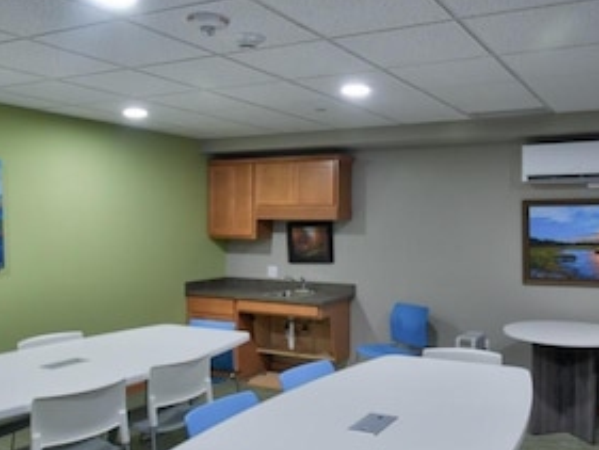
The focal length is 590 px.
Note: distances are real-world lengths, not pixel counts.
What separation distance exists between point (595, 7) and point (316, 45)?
1.27m

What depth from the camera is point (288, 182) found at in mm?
6054

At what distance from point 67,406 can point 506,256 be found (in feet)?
12.5

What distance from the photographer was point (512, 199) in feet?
16.8

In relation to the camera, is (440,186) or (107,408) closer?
(107,408)

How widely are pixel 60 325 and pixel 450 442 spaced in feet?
13.0

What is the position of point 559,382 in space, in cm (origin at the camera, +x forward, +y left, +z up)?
(432, -200, -120)

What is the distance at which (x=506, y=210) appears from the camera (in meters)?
5.16

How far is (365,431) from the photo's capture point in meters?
2.26

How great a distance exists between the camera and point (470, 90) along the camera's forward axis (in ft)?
12.4

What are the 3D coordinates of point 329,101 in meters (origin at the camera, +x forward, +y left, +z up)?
(4.19, -0.24, 0.89)

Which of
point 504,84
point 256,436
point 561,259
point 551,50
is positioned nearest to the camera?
point 256,436

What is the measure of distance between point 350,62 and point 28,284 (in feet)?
10.7

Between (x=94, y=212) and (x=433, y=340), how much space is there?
10.9ft

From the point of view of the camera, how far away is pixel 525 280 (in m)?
5.06

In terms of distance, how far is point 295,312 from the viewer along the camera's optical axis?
560 centimetres

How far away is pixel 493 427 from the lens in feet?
7.27

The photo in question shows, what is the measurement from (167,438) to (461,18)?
3.63m

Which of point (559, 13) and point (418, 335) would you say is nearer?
point (559, 13)

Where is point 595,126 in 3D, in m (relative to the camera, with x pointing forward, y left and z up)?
(4.45, -2.37, 0.78)

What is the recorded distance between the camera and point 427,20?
2473 mm

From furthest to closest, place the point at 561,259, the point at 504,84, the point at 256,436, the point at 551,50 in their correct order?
the point at 561,259, the point at 504,84, the point at 551,50, the point at 256,436

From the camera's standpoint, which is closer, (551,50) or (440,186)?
(551,50)
